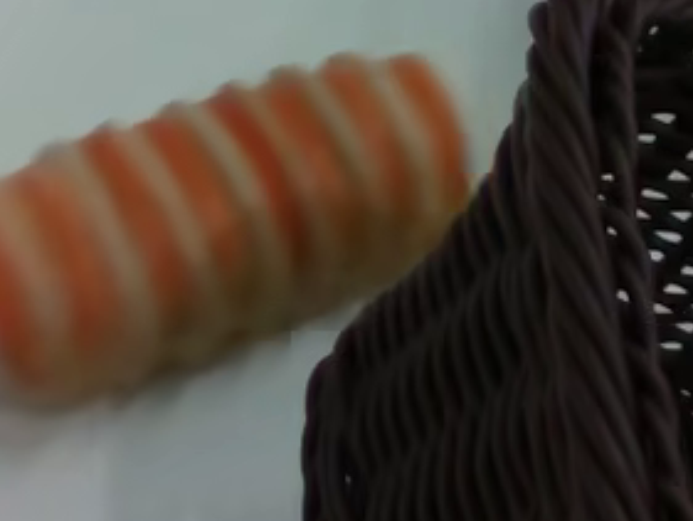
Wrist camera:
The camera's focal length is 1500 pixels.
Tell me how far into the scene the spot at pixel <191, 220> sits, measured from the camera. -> The range from the camera to the spot at pixel <191, 220> is 38.8 cm.
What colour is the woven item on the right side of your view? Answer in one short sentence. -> The woven item is dark brown, almost black.
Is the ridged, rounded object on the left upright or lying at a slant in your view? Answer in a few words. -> Lying at a slant
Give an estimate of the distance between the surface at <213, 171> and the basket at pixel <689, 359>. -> The vector from the surface at <213, 171> to the basket at pixel <689, 359> has a length of 13.1 cm.
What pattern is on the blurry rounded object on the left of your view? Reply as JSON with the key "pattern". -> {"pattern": "stripes"}
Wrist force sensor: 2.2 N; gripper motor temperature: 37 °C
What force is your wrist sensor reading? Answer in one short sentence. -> My wrist force sensor reads 2.2 N.
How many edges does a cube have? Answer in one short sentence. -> A cube has 12 edges.
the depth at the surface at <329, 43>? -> The surface at <329, 43> is at a depth of 47.6 cm.
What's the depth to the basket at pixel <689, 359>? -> The basket at pixel <689, 359> is at a depth of 38.8 cm.
